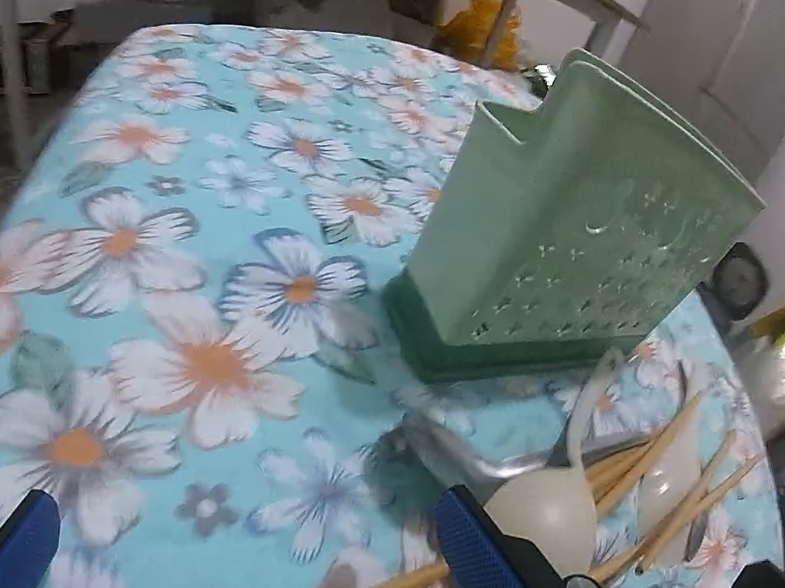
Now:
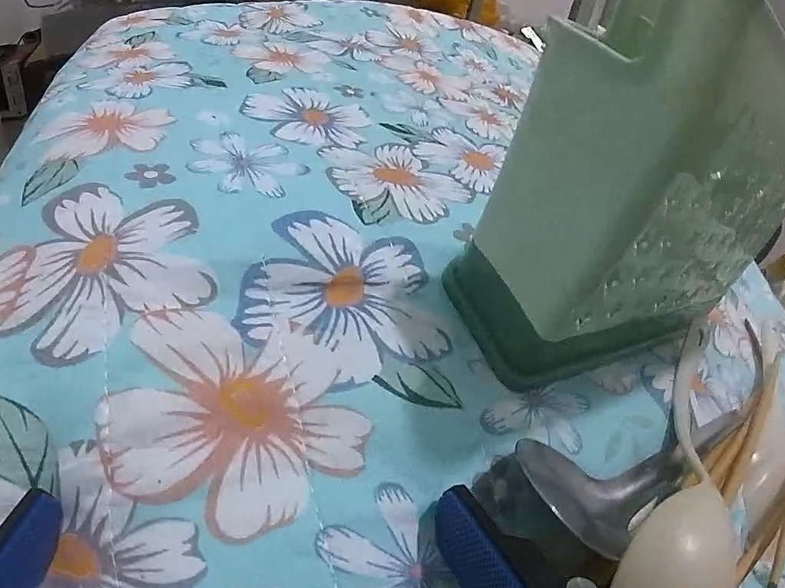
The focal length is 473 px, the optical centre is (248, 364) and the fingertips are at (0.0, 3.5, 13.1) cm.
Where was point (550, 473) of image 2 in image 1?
[433, 440]
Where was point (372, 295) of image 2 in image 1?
[321, 297]
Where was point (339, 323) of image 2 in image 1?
[292, 315]
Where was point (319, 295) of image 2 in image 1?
[280, 293]
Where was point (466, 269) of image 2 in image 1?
[399, 285]
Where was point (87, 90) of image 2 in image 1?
[119, 101]
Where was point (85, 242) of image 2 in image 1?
[112, 232]
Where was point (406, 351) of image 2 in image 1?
[340, 340]
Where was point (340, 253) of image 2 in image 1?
[302, 264]
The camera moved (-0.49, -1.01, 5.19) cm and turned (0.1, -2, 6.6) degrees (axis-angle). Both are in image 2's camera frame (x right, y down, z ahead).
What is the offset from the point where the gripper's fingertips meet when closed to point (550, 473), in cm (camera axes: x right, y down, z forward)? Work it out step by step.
In image 1: (433, 440)
Lens distortion: too large to triangulate
Depth by eye ≈ 9.7 cm
Right of the camera ≈ 7.4 cm
Down from the camera ≈ 2.7 cm
Offset = (right, down, depth) − fingertips = (7.4, 2.7, 9.7) − (0.0, 3.5, 13.1) = (7.4, -0.8, -3.4) cm
Between the fingers? no
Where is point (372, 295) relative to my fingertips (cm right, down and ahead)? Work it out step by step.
In image 1: (321, 297)
Lens distortion: small
With the camera's turn undone = (321, 297) rotated by (-0.1, 2, -6.6) degrees = (330, 289)
Shift in x = 330 − 372 = -42 px
Pixels from centre = 330 − 248 = 82 px
Depth = (focal length × move right − pixels from centre × move ahead) / shift = (473 × (-0.49) − 82 × 5.19) / (-42) = (-231.77 − 425.58) / (-42) = -657.35 / (-42) = 15.7 cm
Right of the camera = (x − centre x) × depth / focal length = (372 − 248) × 15.7 / 473 = 4.1 cm
Down from the camera = (y − centre y) × depth / focal length = (295 − 364) × 15.7 / 473 = -2.3 cm
Offset = (right, down, depth) − fingertips = (4.1, -2.3, 15.7) − (0.0, 3.5, 13.1) = (4.1, -5.8, 2.6) cm
Between the fingers? no
